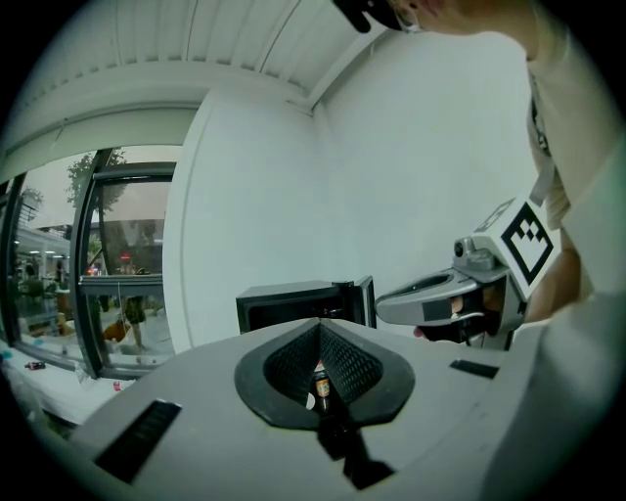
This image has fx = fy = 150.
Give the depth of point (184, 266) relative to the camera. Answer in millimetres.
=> 539
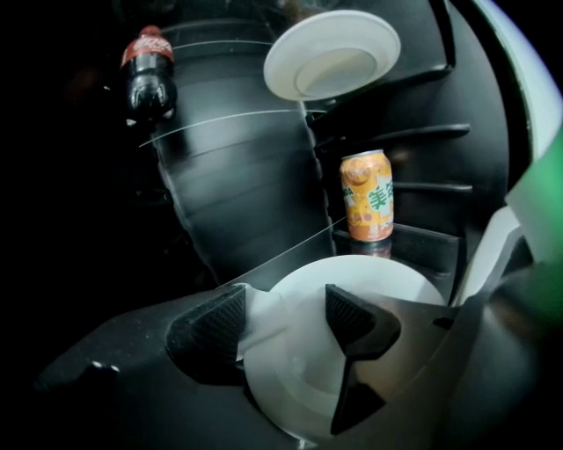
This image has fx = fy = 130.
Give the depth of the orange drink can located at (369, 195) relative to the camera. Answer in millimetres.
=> 139
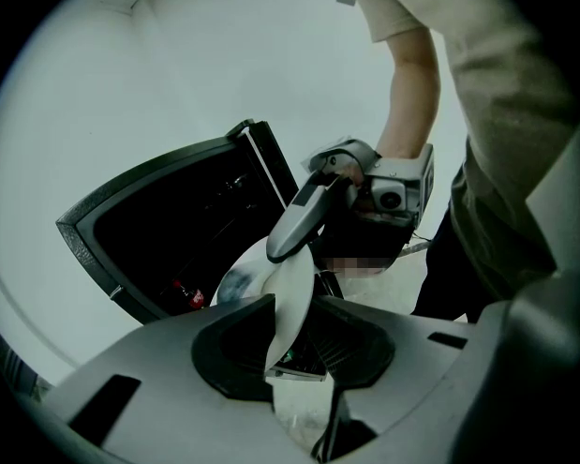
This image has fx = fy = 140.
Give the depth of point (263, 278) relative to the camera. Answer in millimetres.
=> 138
